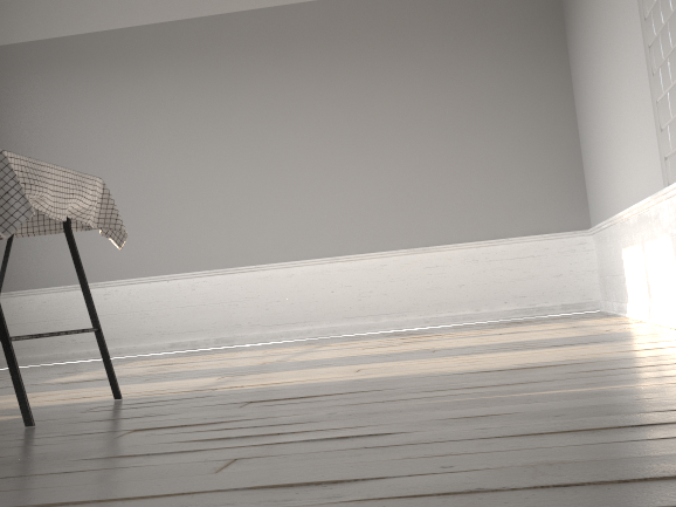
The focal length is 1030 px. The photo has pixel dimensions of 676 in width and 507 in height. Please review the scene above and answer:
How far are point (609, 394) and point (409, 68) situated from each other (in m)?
5.87

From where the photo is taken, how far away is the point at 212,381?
413 centimetres

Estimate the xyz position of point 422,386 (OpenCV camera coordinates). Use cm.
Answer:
(24, 37, 293)

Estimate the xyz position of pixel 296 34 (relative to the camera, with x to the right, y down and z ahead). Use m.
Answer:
(-0.33, -1.73, 8.06)

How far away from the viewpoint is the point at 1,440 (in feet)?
8.63

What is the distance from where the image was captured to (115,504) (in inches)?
61.8

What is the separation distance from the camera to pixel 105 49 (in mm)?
8271

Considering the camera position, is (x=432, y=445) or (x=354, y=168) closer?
(x=432, y=445)

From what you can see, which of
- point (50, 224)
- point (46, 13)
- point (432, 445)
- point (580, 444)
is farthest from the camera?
point (46, 13)

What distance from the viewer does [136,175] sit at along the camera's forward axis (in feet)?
26.9

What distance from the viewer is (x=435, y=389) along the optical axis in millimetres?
2824

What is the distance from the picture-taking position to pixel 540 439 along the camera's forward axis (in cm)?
176

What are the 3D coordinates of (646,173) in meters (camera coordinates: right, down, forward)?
(1.49, -0.39, 5.01)

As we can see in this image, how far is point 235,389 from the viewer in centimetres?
356

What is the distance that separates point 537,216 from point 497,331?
82.1 inches

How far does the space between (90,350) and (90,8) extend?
276 cm

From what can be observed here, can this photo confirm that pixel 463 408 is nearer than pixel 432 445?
No

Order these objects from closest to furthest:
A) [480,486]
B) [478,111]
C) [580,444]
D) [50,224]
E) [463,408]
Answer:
[480,486] < [580,444] < [463,408] < [50,224] < [478,111]

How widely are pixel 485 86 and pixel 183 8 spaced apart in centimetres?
250

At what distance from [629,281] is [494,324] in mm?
1191

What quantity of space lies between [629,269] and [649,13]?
2.04 metres

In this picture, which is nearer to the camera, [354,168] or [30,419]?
[30,419]

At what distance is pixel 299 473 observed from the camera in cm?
165
